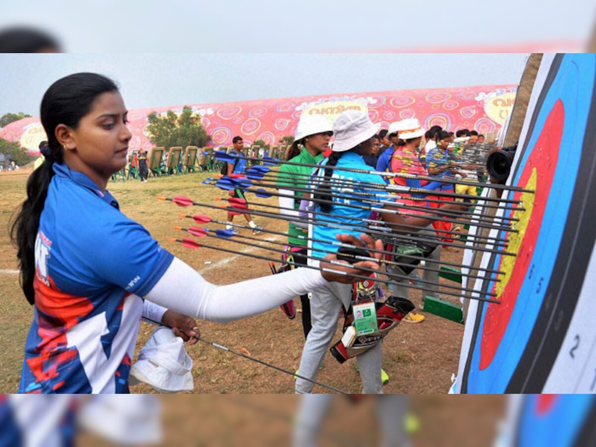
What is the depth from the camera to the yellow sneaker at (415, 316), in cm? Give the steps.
Edges: (405, 316), (424, 320)
Real size across the view ≈ 13.3 cm
Apparent size = √((424 − 405)² + (320 − 316)²) = 19 px
Focal length ≈ 490 px
Distance = focal length × real size ÷ apparent size = 490 × 13.3 ÷ 19 = 343.0 cm
